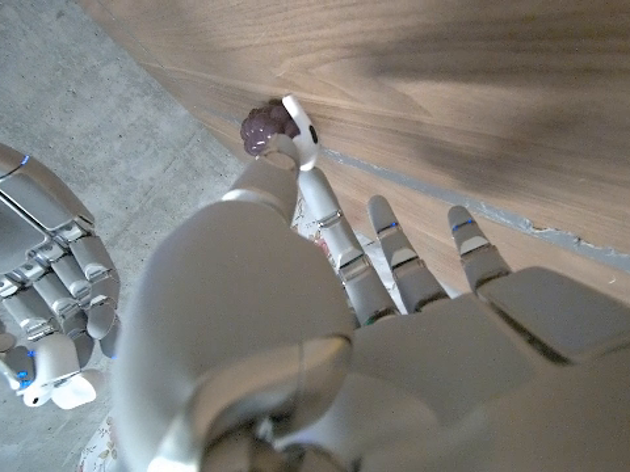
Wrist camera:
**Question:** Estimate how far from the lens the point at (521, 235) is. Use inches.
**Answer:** 7.7 inches

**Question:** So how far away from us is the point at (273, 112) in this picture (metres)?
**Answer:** 0.298 metres

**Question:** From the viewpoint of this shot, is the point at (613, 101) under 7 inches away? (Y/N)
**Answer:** Y

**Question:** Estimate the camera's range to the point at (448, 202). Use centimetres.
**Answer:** 23.4 centimetres

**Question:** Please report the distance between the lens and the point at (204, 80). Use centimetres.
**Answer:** 45.1 centimetres

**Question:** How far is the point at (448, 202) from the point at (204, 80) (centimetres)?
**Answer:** 39.1 centimetres

